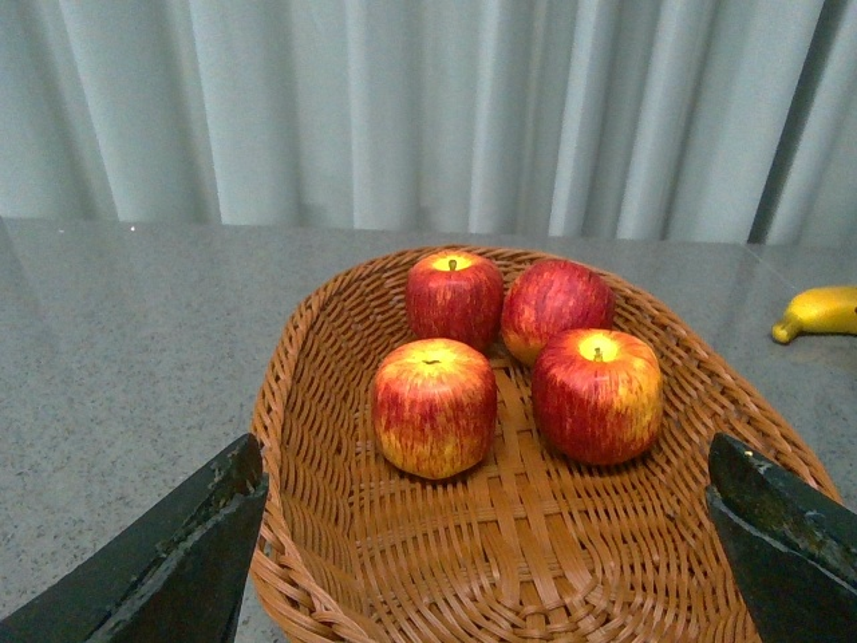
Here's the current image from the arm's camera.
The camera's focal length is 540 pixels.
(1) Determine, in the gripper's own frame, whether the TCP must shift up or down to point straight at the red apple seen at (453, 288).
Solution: Down.
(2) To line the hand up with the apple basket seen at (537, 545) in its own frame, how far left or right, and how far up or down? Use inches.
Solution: Right 1.7in / down 5.5in.
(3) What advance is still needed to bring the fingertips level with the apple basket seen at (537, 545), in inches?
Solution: Around 3.4in.
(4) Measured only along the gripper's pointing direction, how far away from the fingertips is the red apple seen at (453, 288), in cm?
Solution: Around 22.8cm.
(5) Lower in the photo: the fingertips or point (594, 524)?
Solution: Point (594, 524).
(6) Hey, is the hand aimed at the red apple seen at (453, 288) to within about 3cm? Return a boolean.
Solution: False
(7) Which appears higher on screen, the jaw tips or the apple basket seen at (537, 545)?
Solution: The jaw tips.
